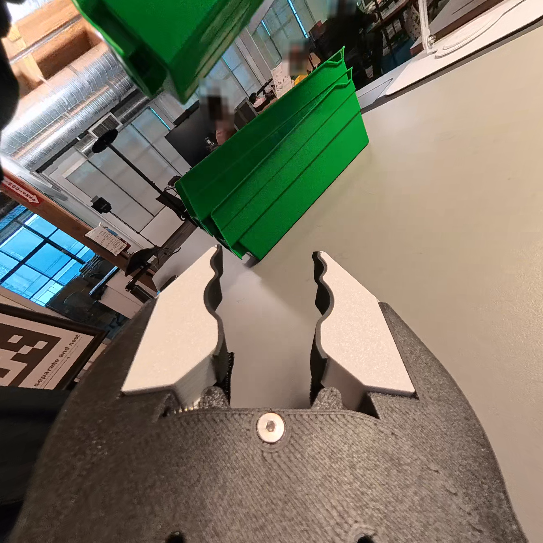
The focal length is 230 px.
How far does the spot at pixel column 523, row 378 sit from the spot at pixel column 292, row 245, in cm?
~24.2 cm
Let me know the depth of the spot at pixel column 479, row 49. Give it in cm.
Looks like 32.8 cm.
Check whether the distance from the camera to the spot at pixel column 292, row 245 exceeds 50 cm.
no
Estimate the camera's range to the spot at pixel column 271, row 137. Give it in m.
The depth is 0.288 m.
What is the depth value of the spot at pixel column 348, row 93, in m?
About 0.320 m.
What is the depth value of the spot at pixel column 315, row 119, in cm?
Looks like 30.8 cm.
